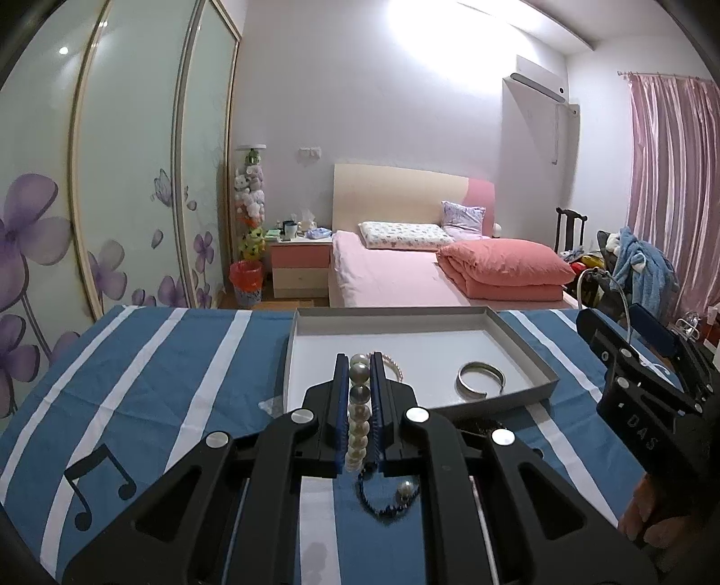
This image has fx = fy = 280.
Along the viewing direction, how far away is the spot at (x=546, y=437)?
22.5cm

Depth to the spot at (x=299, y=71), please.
168.6cm

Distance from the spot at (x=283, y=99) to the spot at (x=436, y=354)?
226.6cm

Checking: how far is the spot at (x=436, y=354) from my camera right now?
37.1cm

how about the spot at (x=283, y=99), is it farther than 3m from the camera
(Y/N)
N

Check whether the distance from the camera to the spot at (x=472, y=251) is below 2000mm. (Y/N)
Y

